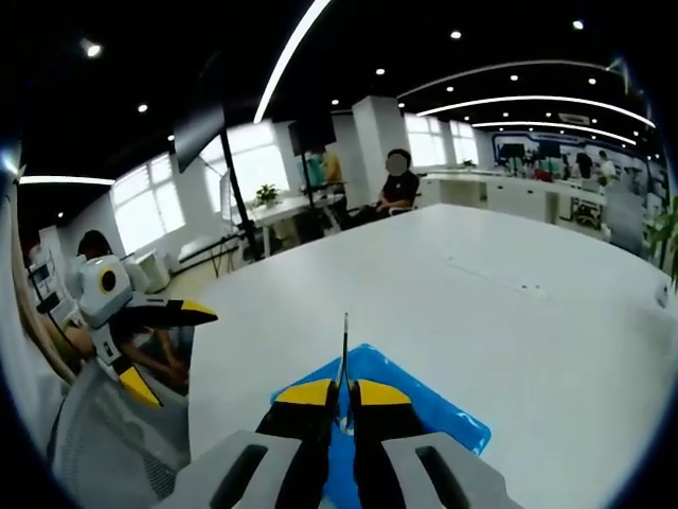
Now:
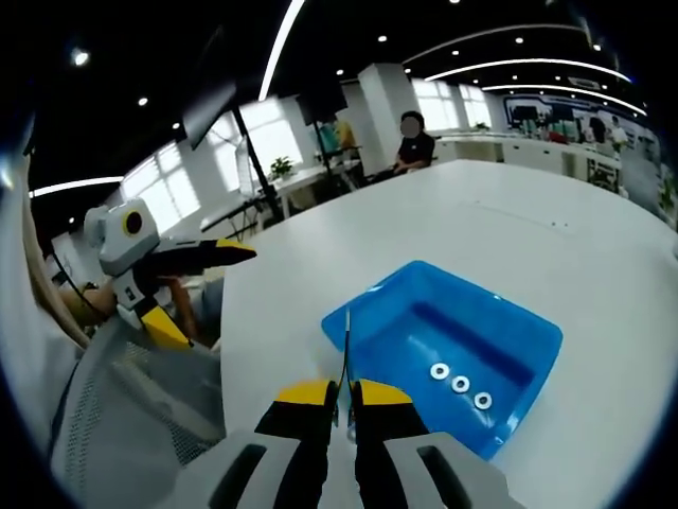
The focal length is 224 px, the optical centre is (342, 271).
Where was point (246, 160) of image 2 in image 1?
[228, 190]
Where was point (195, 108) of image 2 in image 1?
[187, 127]
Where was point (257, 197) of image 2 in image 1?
[236, 233]
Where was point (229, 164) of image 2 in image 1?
[215, 187]
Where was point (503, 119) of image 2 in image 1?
[490, 156]
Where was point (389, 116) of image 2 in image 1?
[378, 150]
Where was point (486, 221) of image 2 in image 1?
[457, 283]
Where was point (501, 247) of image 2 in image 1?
[467, 316]
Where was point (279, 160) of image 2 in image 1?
[265, 187]
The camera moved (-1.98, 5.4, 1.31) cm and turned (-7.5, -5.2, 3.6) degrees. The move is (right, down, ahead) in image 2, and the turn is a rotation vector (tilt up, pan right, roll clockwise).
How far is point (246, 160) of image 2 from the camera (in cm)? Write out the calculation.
In image 1: (228, 190)
Lens distortion: too large to triangulate
Estimated depth ≈ 71.7 cm
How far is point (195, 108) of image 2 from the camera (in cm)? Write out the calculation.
In image 1: (187, 127)
Lens distortion: too large to triangulate
Estimated depth ≈ 63.1 cm
